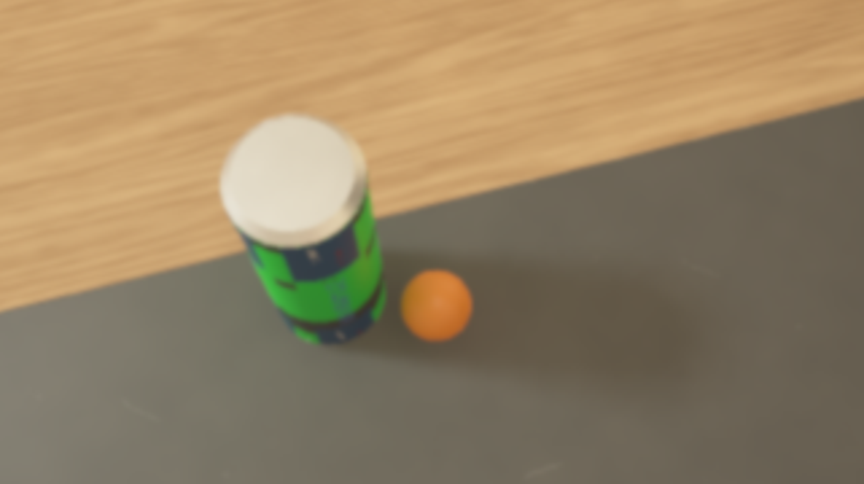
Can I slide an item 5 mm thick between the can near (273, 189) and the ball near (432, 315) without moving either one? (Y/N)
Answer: Y
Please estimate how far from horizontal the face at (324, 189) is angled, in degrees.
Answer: 0°
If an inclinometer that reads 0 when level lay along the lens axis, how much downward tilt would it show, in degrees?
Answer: 68°
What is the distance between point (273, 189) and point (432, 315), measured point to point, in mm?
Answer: 119 mm
